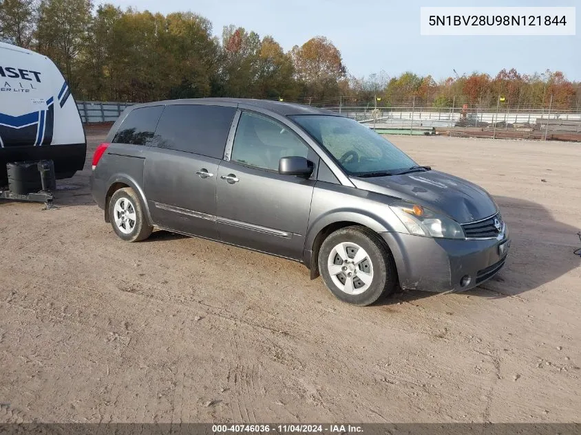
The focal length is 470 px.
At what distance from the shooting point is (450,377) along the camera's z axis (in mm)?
3144

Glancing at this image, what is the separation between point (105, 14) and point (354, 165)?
45.5 meters

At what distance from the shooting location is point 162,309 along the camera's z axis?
4.07m

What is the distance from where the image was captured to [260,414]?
9.00 feet

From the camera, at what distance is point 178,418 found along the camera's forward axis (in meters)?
2.68

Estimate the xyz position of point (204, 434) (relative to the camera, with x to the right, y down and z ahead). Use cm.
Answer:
(-47, 119, 257)

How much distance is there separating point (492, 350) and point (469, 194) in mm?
1578

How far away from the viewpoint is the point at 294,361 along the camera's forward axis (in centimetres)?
330

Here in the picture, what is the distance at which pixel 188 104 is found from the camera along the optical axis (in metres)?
5.49

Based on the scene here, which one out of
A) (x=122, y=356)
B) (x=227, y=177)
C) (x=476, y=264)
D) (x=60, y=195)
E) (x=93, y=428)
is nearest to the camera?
(x=93, y=428)

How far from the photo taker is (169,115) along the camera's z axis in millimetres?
5583

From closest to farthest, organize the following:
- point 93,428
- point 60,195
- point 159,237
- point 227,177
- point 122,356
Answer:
1. point 93,428
2. point 122,356
3. point 227,177
4. point 159,237
5. point 60,195

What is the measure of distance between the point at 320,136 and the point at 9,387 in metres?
3.25

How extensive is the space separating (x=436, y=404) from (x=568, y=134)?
3451cm

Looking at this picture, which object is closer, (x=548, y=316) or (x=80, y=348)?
(x=80, y=348)

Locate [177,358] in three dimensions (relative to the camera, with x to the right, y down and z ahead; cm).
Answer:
(-80, 99, 331)

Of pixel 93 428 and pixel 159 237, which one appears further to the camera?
pixel 159 237

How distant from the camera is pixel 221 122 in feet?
16.7

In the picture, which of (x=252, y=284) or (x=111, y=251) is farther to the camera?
(x=111, y=251)

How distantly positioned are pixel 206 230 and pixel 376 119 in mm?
37607

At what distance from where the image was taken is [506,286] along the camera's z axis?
4.71 m

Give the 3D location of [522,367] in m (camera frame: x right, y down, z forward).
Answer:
(1.62, 1.05, 3.27)

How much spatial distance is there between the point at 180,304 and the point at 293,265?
1.51m
